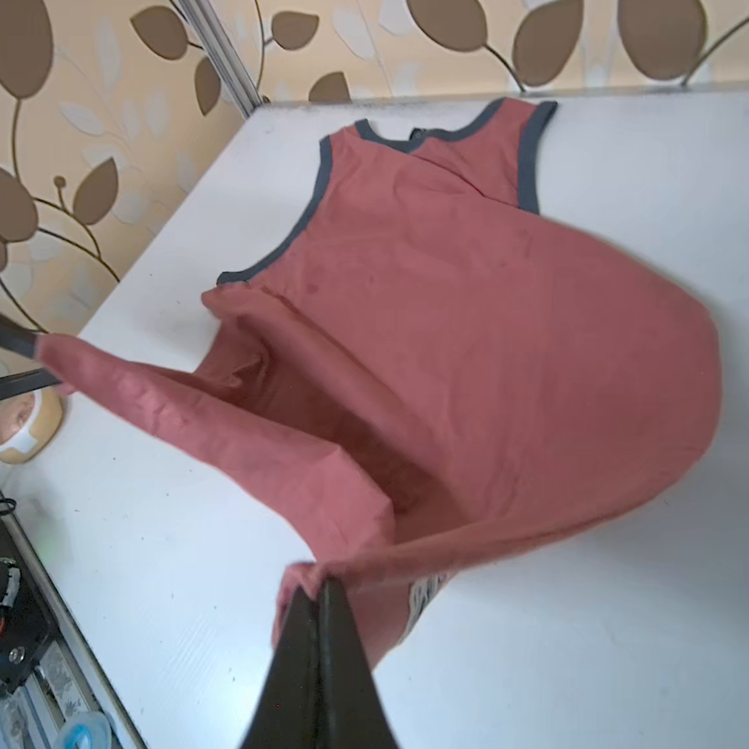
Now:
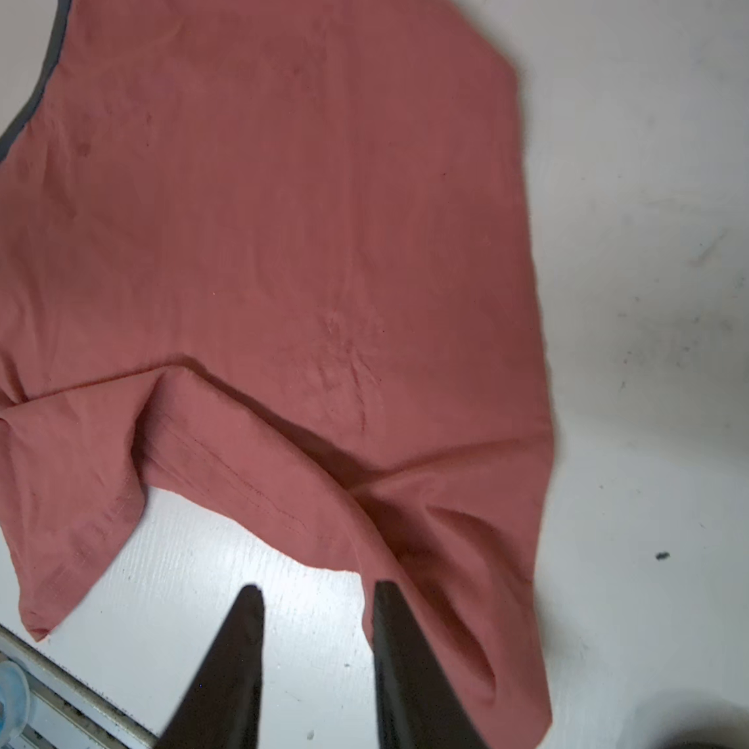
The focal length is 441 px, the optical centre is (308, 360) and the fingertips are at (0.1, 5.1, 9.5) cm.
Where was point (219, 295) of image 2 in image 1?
[412, 420]
